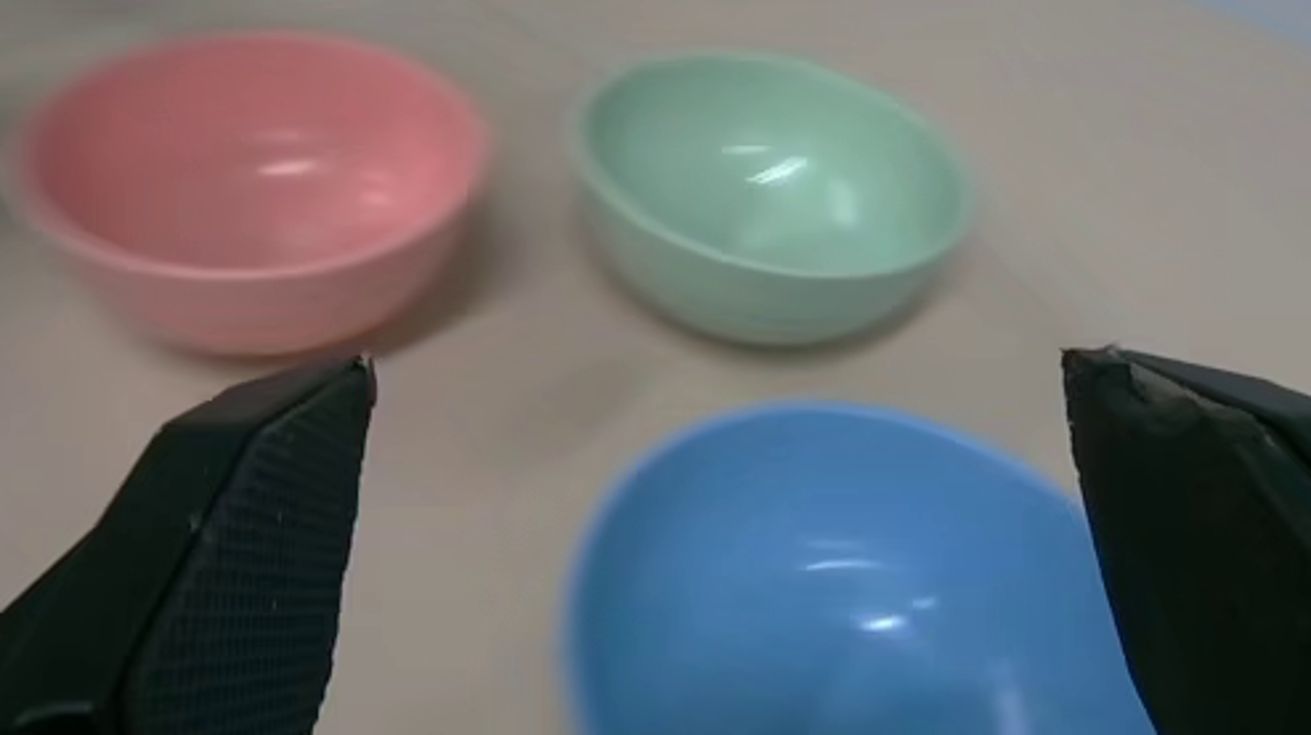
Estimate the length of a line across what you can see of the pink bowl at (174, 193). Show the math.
Actual size ≈ 11.9 cm
Opposite edges: (11, 193), (473, 193)
Size in pixels = 473 − 11 = 462 px
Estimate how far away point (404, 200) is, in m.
0.344
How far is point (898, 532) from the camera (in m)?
0.255
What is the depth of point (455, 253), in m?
0.345
